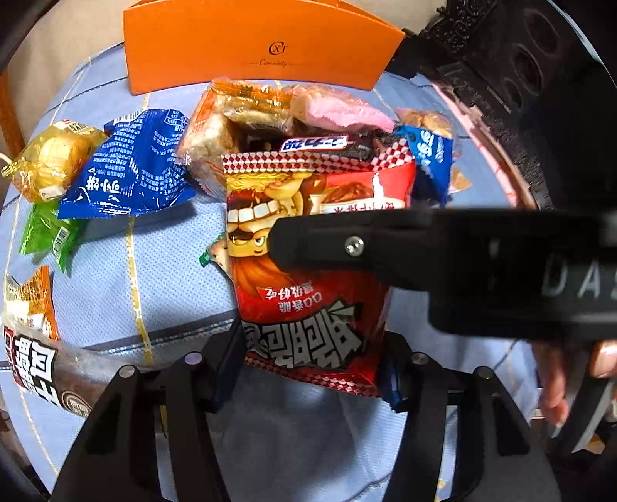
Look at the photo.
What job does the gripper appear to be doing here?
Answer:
picking up packaged snacks
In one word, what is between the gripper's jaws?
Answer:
bag
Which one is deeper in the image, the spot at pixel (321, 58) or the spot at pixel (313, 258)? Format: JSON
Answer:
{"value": "spot at pixel (321, 58)"}
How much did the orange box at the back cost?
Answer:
I can't tell the orange box's price from this photo.
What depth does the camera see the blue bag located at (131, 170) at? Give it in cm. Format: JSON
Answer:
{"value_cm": 10.5}
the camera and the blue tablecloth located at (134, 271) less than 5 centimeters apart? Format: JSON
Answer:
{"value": false}
